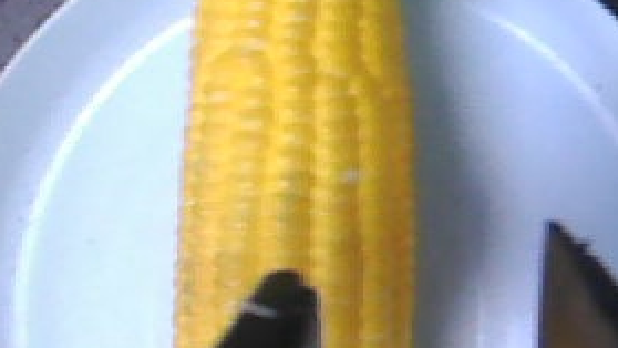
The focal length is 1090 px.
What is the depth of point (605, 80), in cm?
23.0
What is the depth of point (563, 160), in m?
0.24
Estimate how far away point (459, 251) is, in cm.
24.2
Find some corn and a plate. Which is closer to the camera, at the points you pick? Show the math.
Corn: at (297, 160), depth ≈ 20.1 cm
Plate: at (548, 116), depth ≈ 24.0 cm
Compare the depths: 20.1 < 24.0
Closer to the camera: corn
